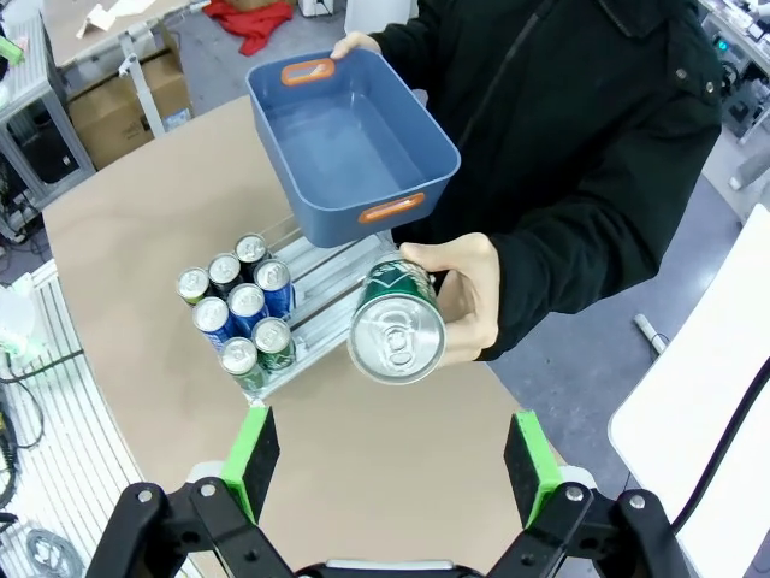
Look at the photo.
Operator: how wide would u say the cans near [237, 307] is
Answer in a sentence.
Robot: The true width of the cans near [237, 307] is 5.2 cm.
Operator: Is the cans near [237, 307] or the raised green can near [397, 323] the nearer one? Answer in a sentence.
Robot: Between the cans near [237, 307] and the raised green can near [397, 323], the one closer to the camera is the raised green can.
